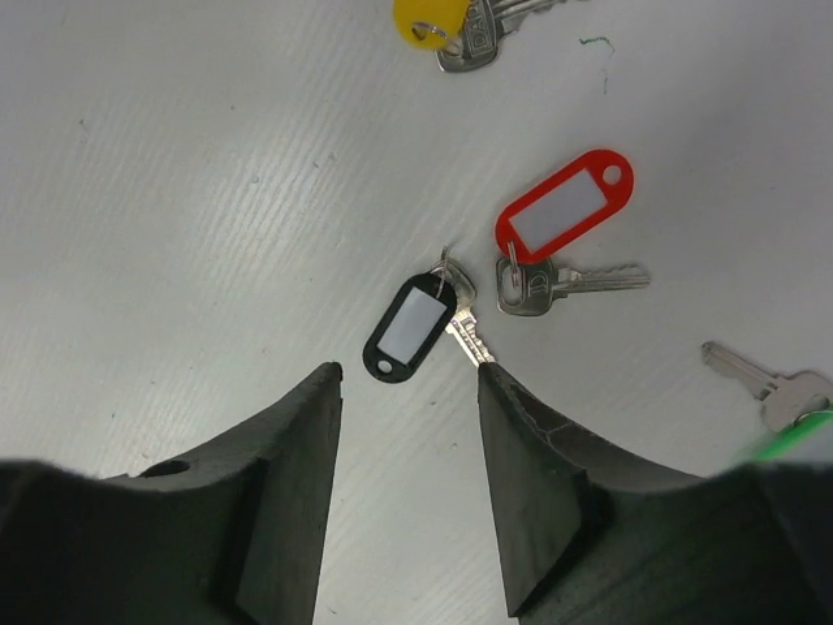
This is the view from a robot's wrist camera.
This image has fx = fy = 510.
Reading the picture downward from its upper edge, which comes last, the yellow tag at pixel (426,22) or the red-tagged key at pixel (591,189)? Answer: the red-tagged key
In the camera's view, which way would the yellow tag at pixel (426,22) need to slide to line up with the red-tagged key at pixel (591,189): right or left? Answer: right
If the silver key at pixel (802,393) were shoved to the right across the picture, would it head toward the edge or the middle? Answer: the edge
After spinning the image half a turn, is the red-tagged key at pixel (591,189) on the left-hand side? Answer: yes
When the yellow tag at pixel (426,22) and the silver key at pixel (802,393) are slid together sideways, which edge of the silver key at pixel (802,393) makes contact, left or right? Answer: left
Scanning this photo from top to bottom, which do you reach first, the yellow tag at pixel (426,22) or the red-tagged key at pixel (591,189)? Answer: the yellow tag
